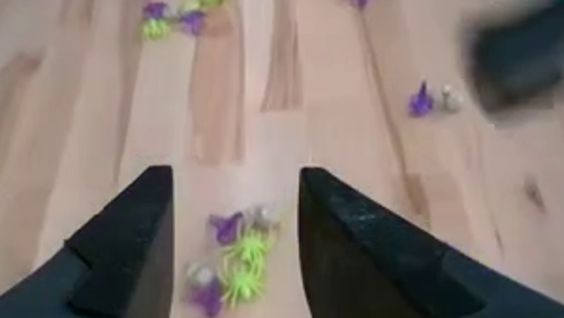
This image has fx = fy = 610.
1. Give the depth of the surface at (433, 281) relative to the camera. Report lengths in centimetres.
approximately 7 cm
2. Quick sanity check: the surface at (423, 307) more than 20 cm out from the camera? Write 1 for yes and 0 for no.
0
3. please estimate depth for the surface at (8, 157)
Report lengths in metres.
approximately 0.43 m
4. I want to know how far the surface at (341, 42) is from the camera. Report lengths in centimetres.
approximately 49 cm
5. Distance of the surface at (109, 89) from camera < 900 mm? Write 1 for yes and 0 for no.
1
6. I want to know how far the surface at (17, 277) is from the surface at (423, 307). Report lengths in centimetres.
approximately 35 cm
